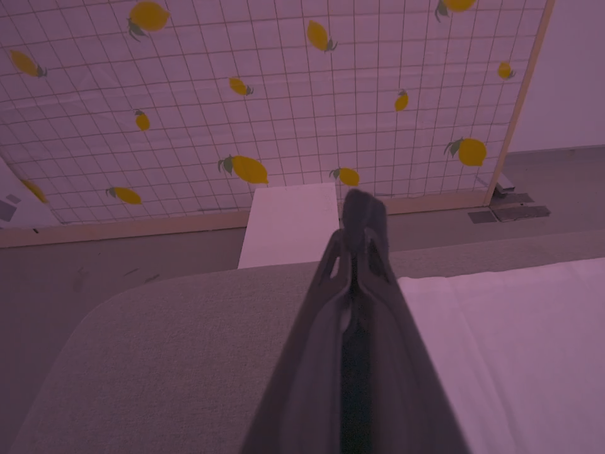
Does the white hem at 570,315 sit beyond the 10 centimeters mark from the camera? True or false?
True

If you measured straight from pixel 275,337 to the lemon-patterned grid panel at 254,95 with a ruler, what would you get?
56.2 centimeters

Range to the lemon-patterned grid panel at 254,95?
70.0 centimeters

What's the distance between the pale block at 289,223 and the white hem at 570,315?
58.0 centimeters

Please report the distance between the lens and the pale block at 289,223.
76.5 centimeters

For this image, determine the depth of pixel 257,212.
81.1 centimeters

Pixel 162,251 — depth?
96.6 centimeters

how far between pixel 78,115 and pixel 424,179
86.4 centimeters

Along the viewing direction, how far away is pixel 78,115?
74.2 centimeters

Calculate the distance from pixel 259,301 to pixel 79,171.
75.1 centimeters

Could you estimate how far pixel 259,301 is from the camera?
35.7 centimeters

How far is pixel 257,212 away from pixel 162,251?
34.9 centimeters

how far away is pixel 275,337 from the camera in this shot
31.7 centimeters

